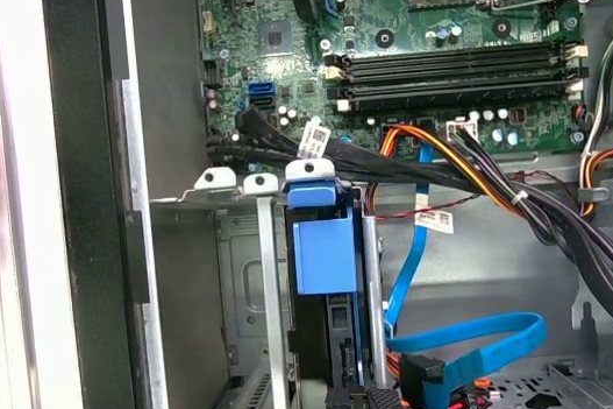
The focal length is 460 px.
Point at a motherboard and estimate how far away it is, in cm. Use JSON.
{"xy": [362, 41], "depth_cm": 30.1}
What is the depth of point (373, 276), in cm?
17.7
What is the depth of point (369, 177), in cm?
24.6
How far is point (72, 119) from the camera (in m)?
0.152
